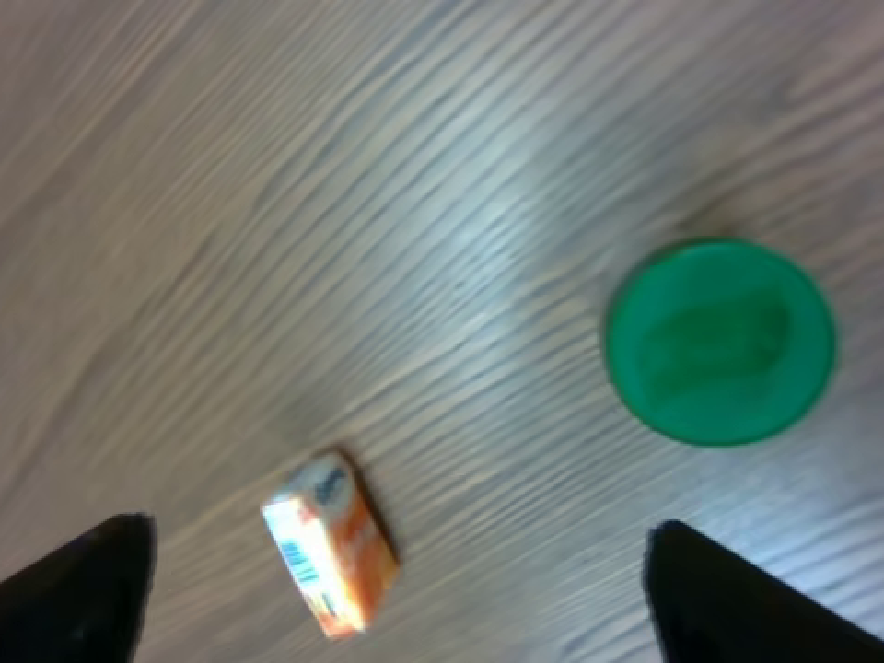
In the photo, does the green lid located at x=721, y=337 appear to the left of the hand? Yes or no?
No
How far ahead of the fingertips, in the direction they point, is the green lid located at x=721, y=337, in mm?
Roughly 94 millimetres.
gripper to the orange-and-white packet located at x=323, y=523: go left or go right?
Looks like left.
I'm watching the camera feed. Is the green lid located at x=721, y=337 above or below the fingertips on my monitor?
In the image, the green lid located at x=721, y=337 is above the fingertips.
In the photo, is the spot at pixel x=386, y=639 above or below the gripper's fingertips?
In the photo, the spot at pixel x=386, y=639 is below the gripper's fingertips.
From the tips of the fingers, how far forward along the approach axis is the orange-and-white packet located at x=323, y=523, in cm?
That'd be 14.5 centimetres.
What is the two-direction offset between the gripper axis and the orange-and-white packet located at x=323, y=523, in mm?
You'd move 38 millimetres to the left and 129 millimetres down.
